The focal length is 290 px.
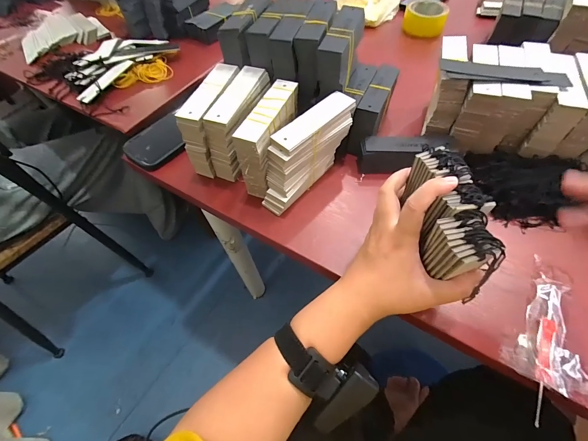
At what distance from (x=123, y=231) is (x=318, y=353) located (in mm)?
1246

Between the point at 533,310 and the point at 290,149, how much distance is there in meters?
0.32

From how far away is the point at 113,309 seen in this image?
114.7 cm

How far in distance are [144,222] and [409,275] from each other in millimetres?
1191

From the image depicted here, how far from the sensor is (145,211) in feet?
3.73

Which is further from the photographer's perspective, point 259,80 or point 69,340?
point 69,340

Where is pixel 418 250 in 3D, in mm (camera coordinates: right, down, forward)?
(114, 27, 261)

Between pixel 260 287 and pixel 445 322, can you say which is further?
pixel 260 287

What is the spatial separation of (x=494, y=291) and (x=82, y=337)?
1.31 metres

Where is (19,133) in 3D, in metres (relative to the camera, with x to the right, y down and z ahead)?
(-0.856, -0.271, 0.890)

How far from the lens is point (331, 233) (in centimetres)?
38.8

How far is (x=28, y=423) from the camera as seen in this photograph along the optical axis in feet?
2.98

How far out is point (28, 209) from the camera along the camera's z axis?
740 millimetres

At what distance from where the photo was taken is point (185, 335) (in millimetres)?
984

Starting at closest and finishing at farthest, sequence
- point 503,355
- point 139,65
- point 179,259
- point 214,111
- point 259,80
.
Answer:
point 503,355 < point 214,111 < point 259,80 < point 139,65 < point 179,259

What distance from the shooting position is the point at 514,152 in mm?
424

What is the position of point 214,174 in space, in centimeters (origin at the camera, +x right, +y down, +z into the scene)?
(-12.2, -7.0, 43.6)

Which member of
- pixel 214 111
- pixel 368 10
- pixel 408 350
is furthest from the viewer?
pixel 408 350

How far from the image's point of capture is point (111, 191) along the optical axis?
37.35 inches

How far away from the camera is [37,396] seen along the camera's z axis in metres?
0.95

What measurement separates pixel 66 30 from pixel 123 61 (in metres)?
0.27

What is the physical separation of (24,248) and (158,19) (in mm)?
680
